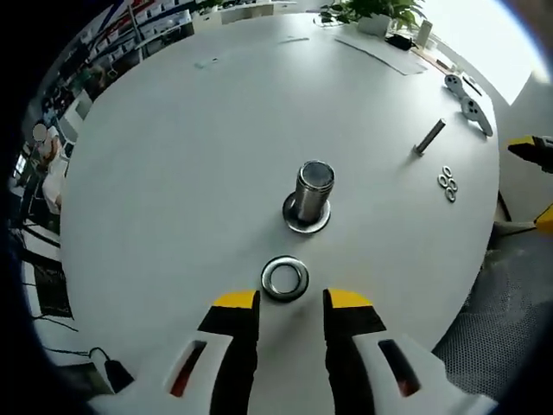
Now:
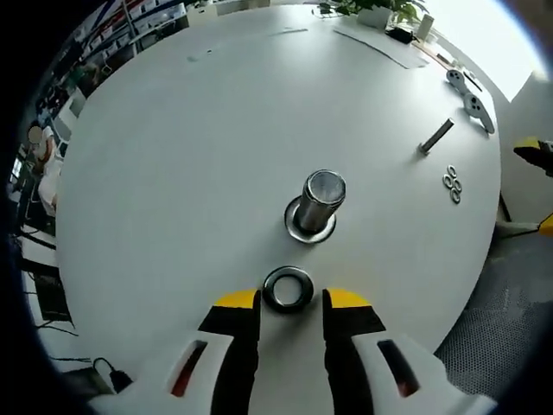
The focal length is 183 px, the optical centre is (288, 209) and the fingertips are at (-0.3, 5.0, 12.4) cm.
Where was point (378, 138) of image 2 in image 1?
[373, 141]
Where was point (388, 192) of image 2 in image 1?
[383, 191]
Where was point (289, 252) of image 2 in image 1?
[287, 242]
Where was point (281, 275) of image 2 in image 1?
[278, 265]
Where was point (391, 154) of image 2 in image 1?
[386, 156]
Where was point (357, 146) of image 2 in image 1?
[353, 148]
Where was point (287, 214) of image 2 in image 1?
[285, 208]
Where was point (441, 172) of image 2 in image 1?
[436, 172]
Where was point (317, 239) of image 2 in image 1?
[313, 229]
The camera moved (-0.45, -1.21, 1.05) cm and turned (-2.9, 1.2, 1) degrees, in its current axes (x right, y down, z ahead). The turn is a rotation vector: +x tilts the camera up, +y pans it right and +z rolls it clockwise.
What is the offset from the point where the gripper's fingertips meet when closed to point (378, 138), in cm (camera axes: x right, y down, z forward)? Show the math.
Match in image 1: (373, 141)
Lens distortion: too large to triangulate
Depth ≈ 17.1 cm
Right of the camera ≈ 9.7 cm
Down from the camera ≈ -7.7 cm
Offset = (right, down, depth) - fingertips = (9.7, -7.7, 17.1) - (-0.3, 5.0, 12.4) = (10.0, -12.7, 4.7) cm
Would the fingertips close on that exact spot? no
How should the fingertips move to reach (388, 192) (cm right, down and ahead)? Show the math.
Match in image 1: (383, 191)
Lens distortion: noticeable, but triangulation still works here
Without the rotation = (383, 191) rotated by (2.9, -1.2, -1) degrees = (378, 180)
Disparity in y = 180 - 192 = -12 px
Pixels from centre = 180 - 209 = -29 px
Depth = (focal length * move down - pixels from centre * move ahead) / disparity = (183 * (-1.21) - (-29) * 1.05) / (-12) = (-221.43 - (-30.45)) / (-12) = -190.98 / (-12) = 15.9 cm
Right of the camera ≈ 9.8 cm
Down from the camera ≈ -1.7 cm
Offset = (right, down, depth) - fingertips = (9.8, -1.7, 15.9) - (-0.3, 5.0, 12.4) = (10.1, -6.7, 3.5) cm
Would the fingertips close on that exact spot? no
